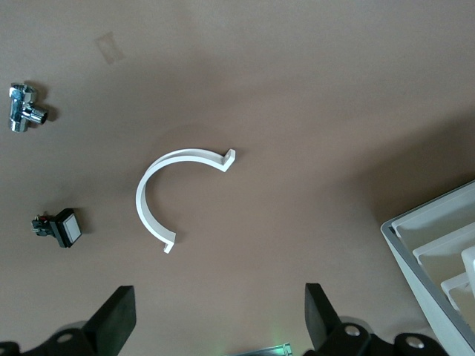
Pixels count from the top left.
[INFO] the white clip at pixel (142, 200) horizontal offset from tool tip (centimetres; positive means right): -13
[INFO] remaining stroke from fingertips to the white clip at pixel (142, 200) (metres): 0.25
